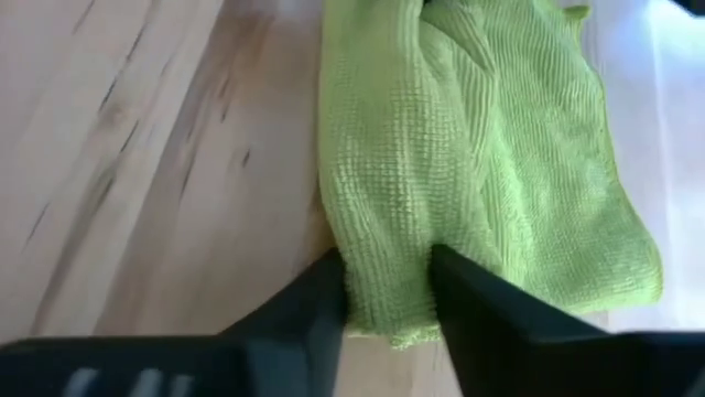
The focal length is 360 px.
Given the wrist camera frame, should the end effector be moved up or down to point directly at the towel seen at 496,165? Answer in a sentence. For the fingers to point right at the towel seen at 496,165, the wrist-cam view says move up.
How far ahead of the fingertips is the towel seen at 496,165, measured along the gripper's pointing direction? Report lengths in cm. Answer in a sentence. In the gripper's forward direction, the gap from the tips to the towel seen at 496,165 measures 2.3 cm.
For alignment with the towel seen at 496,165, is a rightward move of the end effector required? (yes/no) yes
